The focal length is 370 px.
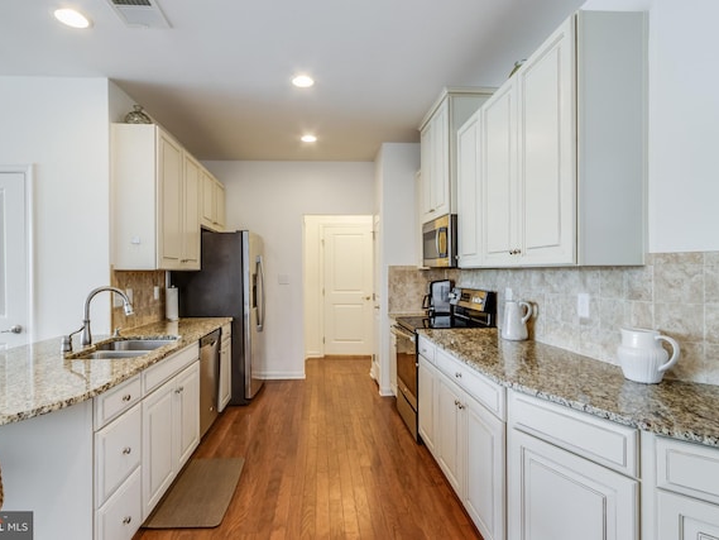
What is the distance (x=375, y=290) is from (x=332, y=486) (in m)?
2.22

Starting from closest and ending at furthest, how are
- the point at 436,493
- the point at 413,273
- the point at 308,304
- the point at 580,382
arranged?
the point at 580,382 → the point at 436,493 → the point at 413,273 → the point at 308,304

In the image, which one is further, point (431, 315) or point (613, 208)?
point (431, 315)

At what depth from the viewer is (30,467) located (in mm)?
1384

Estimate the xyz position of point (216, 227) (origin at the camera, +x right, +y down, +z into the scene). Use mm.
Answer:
(-1594, -478, 4068)

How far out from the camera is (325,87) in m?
2.73

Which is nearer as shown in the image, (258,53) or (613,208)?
(613,208)

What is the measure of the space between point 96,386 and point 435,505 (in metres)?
1.85

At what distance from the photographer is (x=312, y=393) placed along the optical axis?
4023 millimetres

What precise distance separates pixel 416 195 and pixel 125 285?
283cm

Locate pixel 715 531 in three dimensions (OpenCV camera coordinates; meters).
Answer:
(0.93, 0.68, 0.99)

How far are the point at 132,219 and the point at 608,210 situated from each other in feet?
9.37

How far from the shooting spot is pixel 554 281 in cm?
216

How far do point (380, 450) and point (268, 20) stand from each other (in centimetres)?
288

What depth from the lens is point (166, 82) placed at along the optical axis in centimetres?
261

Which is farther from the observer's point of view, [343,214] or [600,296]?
[343,214]

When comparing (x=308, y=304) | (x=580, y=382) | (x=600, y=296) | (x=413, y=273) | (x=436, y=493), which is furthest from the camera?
(x=308, y=304)

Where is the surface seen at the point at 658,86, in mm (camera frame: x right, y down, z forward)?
(1195, -732, 1507)

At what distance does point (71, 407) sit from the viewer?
1414 millimetres

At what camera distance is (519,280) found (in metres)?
2.52

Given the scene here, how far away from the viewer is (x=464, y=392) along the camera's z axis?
1941 millimetres

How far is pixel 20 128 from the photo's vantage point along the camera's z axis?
96.3 inches

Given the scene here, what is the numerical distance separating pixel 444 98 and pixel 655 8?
140 centimetres
